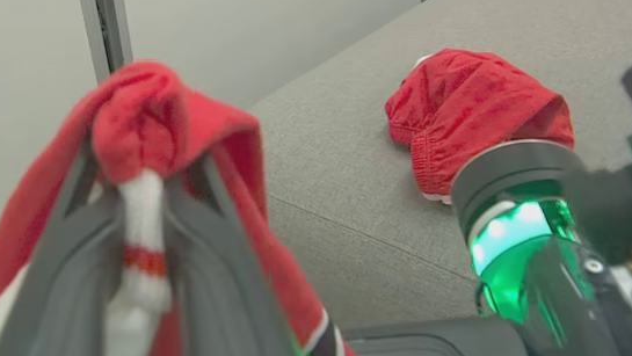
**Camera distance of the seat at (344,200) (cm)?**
53.1 centimeters.

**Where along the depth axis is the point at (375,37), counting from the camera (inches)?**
32.5 inches.

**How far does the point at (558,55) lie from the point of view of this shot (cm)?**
71.4 centimeters.

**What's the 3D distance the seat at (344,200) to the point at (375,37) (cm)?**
36.9 centimeters.

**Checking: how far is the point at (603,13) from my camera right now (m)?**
0.837 meters.

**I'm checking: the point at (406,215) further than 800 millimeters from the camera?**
No.

